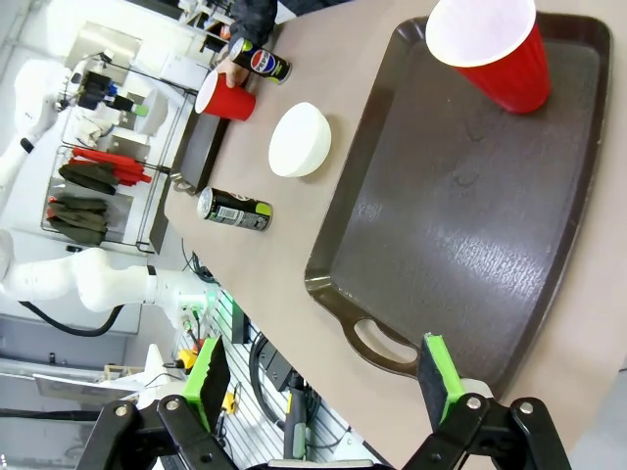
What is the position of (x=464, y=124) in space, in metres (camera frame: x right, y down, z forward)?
(0.154, -0.124, 0.339)

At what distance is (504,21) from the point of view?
22.4 centimetres

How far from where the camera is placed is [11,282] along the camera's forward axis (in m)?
0.665

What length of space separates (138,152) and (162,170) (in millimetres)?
404

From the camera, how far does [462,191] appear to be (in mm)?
332

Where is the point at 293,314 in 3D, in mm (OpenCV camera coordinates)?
(-36, 103, 501)

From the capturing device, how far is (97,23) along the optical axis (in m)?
2.981

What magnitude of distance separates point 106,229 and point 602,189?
15.493 ft

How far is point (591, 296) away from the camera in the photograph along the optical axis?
22.4 centimetres

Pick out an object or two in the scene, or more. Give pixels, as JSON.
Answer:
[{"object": "red cup", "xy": [495, 54]}]

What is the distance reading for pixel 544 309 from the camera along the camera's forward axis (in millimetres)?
239

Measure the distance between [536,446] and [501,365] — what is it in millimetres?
237

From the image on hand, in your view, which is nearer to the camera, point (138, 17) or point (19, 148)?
point (19, 148)

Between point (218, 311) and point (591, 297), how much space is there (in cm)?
92.6

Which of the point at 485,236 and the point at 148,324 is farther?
the point at 148,324

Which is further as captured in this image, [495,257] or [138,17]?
[138,17]

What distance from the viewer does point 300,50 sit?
0.634 metres

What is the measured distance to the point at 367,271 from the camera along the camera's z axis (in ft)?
1.347
